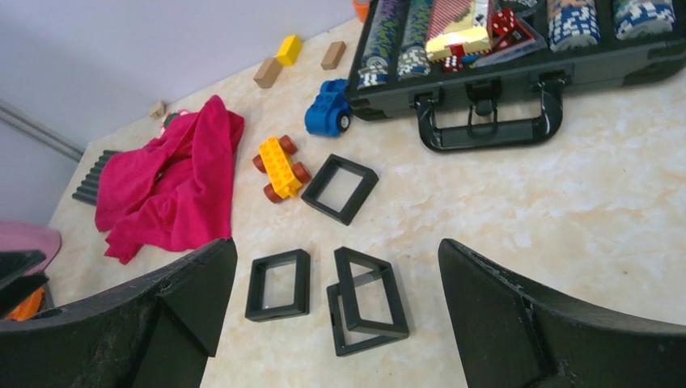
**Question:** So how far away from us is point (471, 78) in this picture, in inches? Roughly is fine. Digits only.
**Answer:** 14

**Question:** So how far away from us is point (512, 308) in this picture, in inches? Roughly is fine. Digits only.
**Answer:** 3

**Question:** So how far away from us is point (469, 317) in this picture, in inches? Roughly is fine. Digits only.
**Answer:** 4

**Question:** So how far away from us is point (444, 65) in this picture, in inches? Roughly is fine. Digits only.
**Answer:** 15

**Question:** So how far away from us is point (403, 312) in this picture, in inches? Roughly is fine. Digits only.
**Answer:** 12

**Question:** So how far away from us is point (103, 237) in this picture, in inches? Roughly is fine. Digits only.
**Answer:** 25

